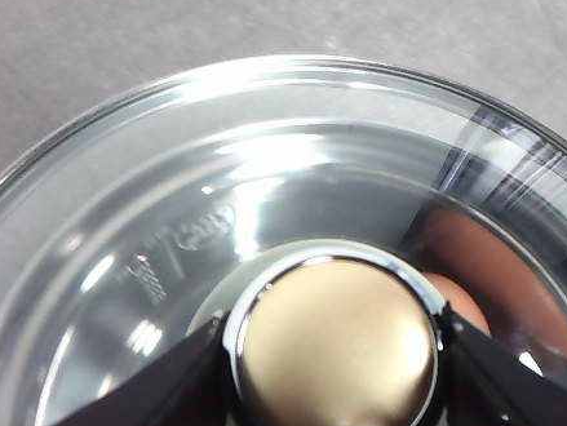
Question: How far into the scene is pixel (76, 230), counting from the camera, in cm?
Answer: Around 19 centimeters

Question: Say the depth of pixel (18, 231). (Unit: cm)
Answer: Around 18 centimeters

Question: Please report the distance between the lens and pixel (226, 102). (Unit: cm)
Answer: Around 20 centimeters

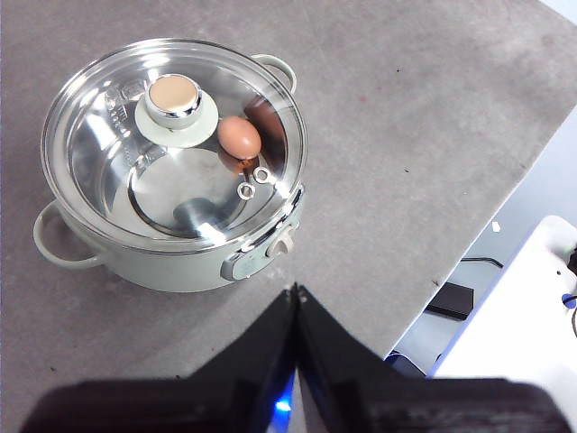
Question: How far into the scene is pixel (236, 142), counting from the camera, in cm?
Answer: Around 44 centimeters

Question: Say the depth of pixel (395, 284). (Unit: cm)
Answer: Around 51 centimeters

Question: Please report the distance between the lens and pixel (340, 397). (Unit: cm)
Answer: Around 7 centimeters

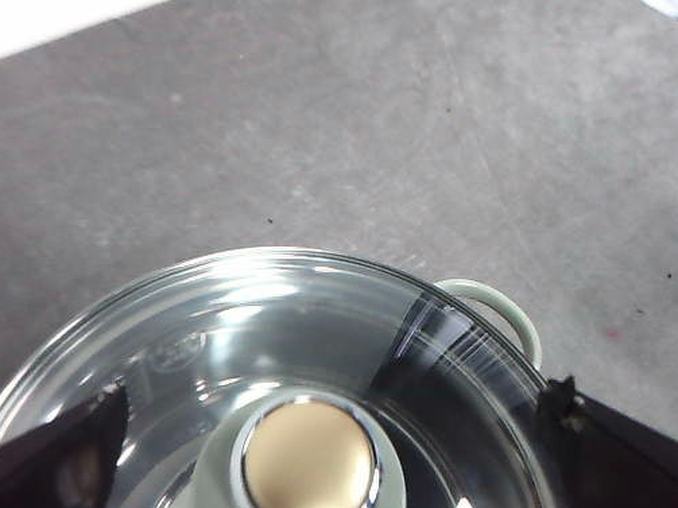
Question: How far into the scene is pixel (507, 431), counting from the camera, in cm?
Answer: Around 27 centimeters

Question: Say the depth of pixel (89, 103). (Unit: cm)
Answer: Around 53 centimeters

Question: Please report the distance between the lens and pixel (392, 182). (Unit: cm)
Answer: Around 53 centimeters

